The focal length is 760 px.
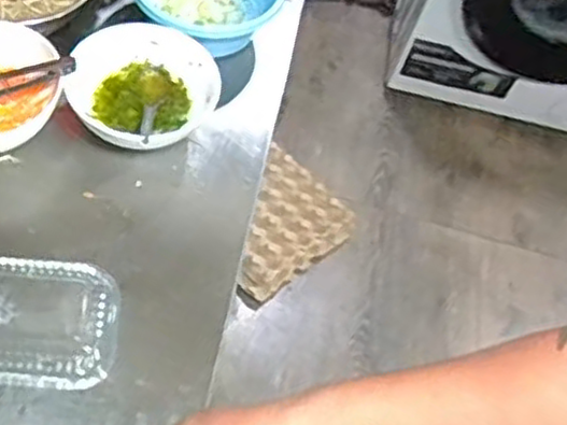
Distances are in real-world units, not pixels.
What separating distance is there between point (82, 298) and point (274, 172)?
1184 mm

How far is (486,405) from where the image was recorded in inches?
19.56

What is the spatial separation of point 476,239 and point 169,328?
131.7 centimetres

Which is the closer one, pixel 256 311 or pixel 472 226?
pixel 256 311

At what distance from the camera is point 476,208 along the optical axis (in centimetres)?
200.8

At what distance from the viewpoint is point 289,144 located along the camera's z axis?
2124 mm

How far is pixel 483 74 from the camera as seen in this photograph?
2.029m

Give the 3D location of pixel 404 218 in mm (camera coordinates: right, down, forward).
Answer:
(285, 9, 2018)

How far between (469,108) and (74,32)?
4.576 ft

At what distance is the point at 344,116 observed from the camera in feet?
7.037

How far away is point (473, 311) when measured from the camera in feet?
6.094

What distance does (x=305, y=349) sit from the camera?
1.719 m

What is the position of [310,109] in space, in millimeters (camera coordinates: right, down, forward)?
(66, -288, 2144)

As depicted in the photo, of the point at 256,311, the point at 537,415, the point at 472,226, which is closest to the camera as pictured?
the point at 537,415

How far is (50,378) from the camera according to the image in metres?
0.712

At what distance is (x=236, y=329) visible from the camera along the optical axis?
1.682 meters

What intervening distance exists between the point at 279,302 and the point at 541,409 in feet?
4.200

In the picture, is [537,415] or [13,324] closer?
[537,415]

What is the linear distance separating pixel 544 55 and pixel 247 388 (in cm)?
107.6

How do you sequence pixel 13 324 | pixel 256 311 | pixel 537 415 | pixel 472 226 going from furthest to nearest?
pixel 472 226 → pixel 256 311 → pixel 13 324 → pixel 537 415

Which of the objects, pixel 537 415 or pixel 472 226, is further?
pixel 472 226

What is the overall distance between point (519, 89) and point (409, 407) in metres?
1.697

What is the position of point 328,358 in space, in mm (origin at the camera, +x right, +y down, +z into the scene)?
(83, 306, 1726)
